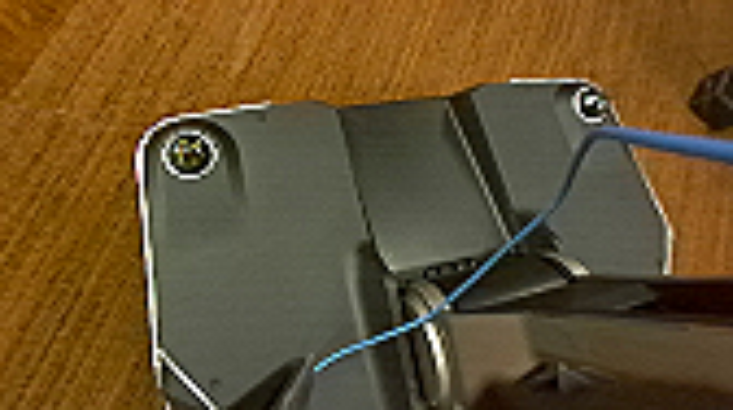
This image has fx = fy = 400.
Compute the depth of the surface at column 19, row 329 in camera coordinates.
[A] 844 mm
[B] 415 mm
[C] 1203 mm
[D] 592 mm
D
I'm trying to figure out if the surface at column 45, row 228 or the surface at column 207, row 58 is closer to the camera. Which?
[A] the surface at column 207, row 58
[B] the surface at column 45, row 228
B
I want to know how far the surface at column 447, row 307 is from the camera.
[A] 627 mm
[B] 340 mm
B
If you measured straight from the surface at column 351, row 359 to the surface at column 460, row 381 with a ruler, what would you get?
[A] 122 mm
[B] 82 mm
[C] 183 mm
A
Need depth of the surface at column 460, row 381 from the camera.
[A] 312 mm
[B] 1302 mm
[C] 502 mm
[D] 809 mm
A
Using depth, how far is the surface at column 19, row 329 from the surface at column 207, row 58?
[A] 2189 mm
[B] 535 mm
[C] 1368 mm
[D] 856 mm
B
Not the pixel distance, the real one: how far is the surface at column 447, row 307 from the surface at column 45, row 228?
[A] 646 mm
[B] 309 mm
A
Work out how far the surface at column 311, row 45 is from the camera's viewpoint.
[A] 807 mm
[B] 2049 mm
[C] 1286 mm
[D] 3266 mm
A
